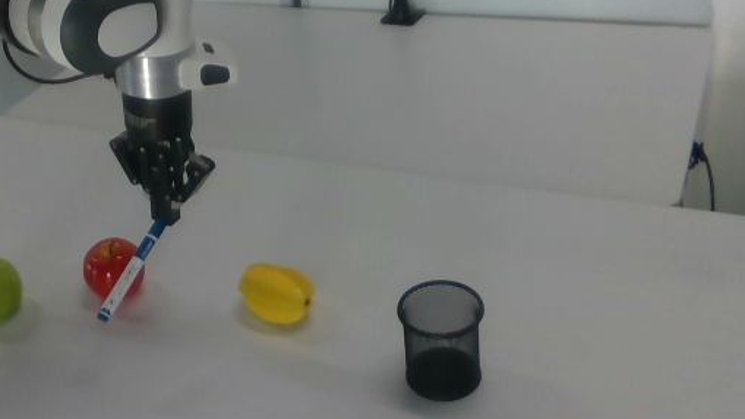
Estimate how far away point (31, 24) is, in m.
0.82
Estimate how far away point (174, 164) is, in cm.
99.1
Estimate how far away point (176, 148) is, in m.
0.98
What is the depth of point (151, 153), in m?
1.00
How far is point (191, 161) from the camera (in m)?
0.98
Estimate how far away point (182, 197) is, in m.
1.01
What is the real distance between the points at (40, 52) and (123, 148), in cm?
20.4
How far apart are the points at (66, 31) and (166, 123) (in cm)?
18.2
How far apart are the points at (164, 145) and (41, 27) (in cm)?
22.0
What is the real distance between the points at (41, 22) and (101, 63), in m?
0.06
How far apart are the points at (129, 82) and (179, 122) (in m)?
0.07
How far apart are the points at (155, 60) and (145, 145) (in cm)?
12.8
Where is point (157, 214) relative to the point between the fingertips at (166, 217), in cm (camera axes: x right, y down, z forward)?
-1.0, -0.4, -0.5
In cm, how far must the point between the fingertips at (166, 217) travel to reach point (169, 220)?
1.8
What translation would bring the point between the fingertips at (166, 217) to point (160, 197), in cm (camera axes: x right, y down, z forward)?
-0.6, -2.4, -1.1
